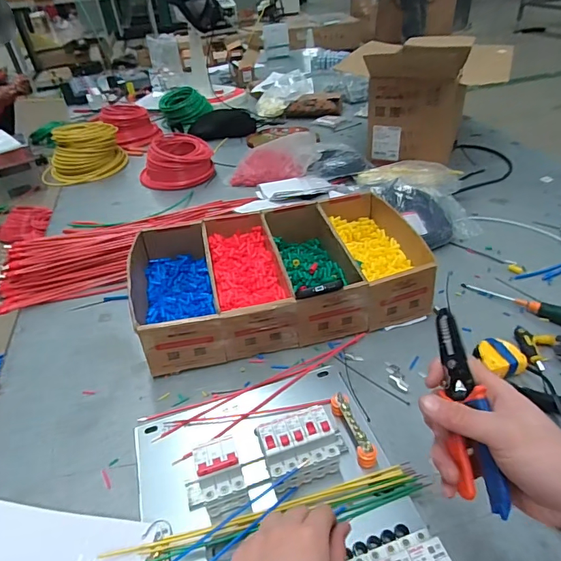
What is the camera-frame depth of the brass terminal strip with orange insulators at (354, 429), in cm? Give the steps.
Edge pixels: (335, 394), (373, 468)
Actual size parallel to the image plane ~ 11.5 cm
Size in pixels = sqrt((373 - 335)**2 + (468 - 394)**2) = 83 px
Focal length ~ 420 px
Depth = focal length * actual size / size in pixels = 420 * 11.5 / 83 = 58.2 cm
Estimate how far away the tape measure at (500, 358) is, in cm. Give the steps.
Edge pixels: (482, 340), (521, 373)
Actual size parallel to the image plane ~ 8.3 cm
Size in pixels = sqrt((521 - 482)**2 + (373 - 340)**2) = 51 px
Depth = focal length * actual size / size in pixels = 420 * 8.3 / 51 = 68.4 cm
